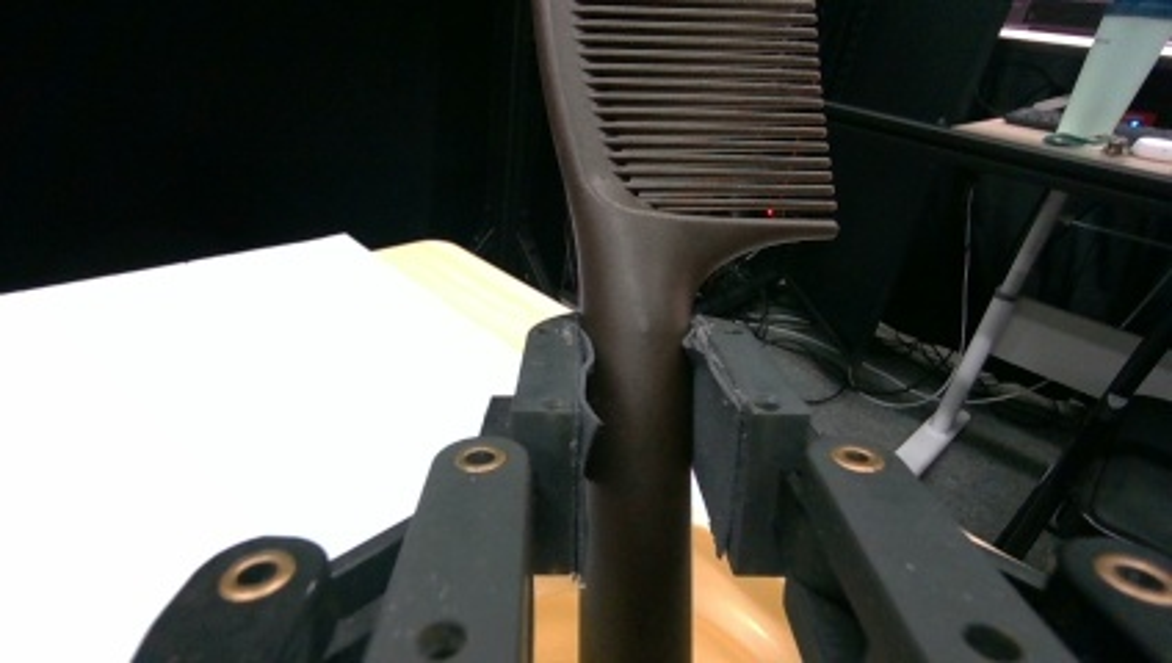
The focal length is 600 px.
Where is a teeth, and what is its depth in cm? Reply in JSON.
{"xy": [697, 64], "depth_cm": 8.8}
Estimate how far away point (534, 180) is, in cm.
149.5
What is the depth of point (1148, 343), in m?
0.63
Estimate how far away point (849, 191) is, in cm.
150.2
